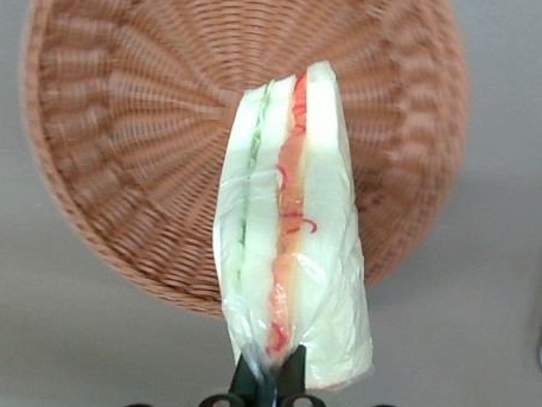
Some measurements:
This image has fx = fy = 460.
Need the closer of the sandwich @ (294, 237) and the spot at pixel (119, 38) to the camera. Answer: The sandwich @ (294, 237).
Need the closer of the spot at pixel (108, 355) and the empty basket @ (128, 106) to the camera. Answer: The empty basket @ (128, 106).
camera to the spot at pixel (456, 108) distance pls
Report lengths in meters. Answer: About 0.276 meters.
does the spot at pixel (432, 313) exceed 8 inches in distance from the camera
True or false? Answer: True.
